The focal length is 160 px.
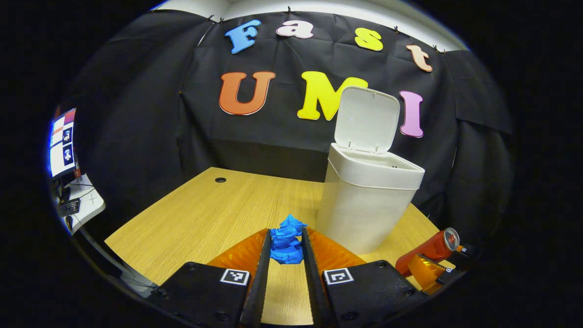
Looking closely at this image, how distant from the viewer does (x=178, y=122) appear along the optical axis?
27.15 inches

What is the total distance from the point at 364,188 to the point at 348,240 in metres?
0.14

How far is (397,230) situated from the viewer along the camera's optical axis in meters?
0.40

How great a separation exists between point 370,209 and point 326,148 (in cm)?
51.4

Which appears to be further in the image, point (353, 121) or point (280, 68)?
point (280, 68)

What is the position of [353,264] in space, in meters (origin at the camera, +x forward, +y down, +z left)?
(0.073, 0.072, -0.039)

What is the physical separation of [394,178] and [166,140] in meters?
0.97

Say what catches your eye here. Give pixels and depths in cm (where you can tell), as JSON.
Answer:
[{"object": "garbage bin", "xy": [363, 202], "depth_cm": 24.6}, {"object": "monitor", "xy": [63, 143]}, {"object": "table", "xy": [196, 221], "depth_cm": 35.8}, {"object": "crumpled paper", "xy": [286, 240], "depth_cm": 12.5}]

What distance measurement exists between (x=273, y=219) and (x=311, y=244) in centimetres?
35.2

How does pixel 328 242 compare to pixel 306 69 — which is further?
pixel 306 69

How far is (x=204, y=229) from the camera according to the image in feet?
1.10

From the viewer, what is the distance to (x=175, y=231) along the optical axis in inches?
11.43

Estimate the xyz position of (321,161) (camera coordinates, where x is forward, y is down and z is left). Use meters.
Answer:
(0.746, -0.016, -0.144)

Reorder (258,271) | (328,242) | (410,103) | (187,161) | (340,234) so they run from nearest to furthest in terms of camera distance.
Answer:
(258,271) → (328,242) → (340,234) → (410,103) → (187,161)

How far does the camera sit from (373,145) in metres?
0.39

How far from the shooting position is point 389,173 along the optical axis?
0.22 meters

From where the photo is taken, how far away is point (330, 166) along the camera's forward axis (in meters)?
0.34

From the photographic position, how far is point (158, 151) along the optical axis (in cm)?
60.9
